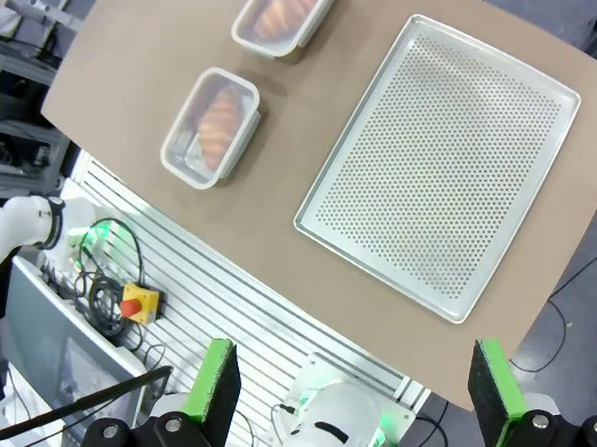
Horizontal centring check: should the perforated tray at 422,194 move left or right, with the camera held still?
Left.
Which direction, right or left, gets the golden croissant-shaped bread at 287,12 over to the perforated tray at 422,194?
Right.
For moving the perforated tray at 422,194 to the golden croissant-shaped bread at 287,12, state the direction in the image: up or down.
Up.
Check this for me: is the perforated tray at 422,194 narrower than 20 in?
Yep.
